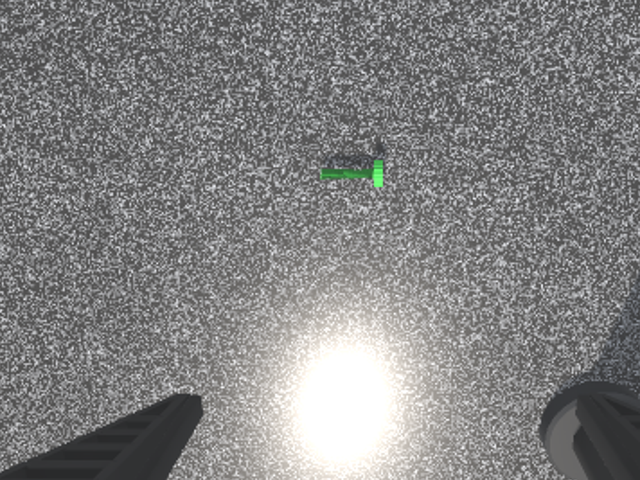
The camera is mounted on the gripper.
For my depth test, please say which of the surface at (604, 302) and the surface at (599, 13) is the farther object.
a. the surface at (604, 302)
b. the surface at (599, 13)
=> a. the surface at (604, 302)
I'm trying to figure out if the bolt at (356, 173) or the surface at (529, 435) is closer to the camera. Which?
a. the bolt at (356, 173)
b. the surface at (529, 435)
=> a. the bolt at (356, 173)
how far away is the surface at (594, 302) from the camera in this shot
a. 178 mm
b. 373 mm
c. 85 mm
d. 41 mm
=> b. 373 mm
